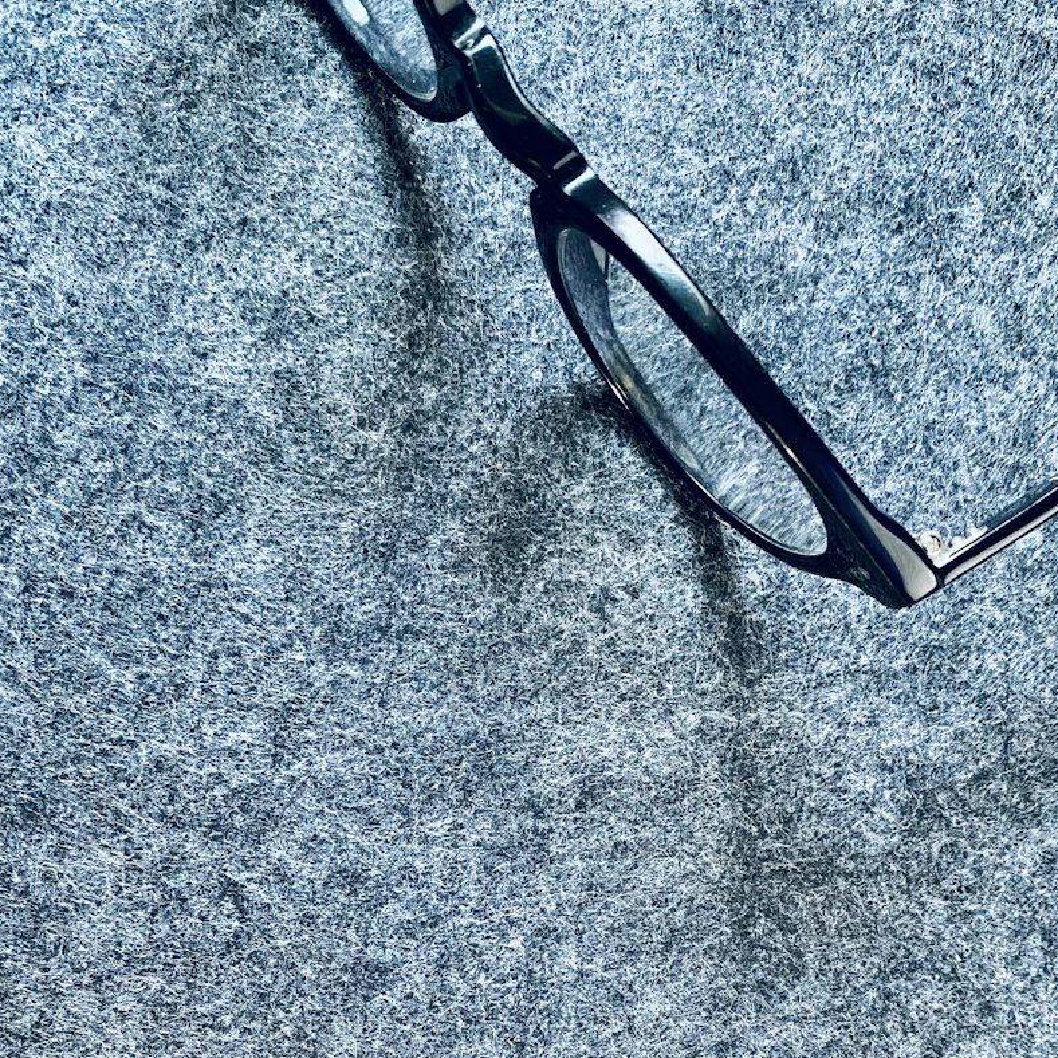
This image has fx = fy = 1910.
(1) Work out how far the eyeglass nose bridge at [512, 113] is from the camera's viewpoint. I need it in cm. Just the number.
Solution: 20.7
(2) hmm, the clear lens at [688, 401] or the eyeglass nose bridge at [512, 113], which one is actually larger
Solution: clear lens
